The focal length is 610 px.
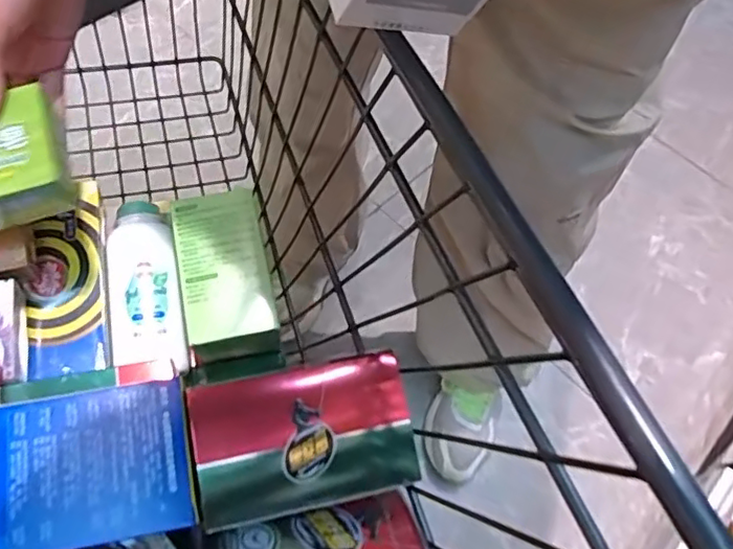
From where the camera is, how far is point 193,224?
39.8 centimetres

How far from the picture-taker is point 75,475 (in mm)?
270

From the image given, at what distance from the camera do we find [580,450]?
1.069m

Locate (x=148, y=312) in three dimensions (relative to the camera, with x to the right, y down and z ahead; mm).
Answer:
(-150, 24, 402)

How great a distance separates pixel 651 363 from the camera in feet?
3.843

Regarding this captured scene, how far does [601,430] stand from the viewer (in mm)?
1058

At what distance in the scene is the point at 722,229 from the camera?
132.2cm

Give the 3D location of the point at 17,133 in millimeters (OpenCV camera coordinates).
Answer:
(-186, -75, 292)

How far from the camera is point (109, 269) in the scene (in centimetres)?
40.2

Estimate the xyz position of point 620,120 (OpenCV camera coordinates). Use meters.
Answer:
(0.217, -0.140, 0.564)

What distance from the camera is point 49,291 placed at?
1.252 ft

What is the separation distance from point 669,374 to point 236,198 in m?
0.982

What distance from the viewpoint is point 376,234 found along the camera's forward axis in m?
1.190
